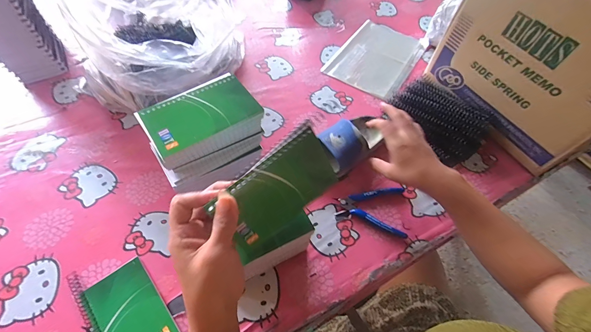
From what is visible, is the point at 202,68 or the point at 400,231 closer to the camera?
the point at 400,231

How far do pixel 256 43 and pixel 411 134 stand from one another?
0.471 m

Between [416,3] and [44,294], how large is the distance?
1082mm

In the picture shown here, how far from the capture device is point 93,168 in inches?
19.40

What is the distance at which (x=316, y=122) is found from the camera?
22.33 inches

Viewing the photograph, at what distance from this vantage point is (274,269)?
40.7 cm

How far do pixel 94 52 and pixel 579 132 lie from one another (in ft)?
2.523

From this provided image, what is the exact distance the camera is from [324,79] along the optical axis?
2.085 feet

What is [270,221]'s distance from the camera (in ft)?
1.091

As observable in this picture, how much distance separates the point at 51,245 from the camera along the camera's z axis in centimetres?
41.8

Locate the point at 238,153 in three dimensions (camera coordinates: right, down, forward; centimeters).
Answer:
(-7.9, -1.7, 39.2)

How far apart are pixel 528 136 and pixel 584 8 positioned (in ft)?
0.646

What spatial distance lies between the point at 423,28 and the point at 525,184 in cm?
49.1

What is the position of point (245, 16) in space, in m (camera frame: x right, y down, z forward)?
(-0.134, -0.405, 0.755)

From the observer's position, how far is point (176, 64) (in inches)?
19.06

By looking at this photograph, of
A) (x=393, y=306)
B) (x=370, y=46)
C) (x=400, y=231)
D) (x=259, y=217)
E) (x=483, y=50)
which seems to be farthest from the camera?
(x=370, y=46)

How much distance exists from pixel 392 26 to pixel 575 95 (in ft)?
1.603

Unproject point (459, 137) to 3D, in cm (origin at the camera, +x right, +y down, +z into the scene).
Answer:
(29.8, -5.2, 50.7)

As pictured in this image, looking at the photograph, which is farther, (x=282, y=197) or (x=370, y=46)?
(x=370, y=46)

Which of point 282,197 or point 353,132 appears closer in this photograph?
point 282,197

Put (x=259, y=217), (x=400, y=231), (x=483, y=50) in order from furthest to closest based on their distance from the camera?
(x=483, y=50) → (x=400, y=231) → (x=259, y=217)

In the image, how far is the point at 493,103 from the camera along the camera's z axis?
0.521 meters

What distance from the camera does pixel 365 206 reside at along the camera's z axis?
0.467 m
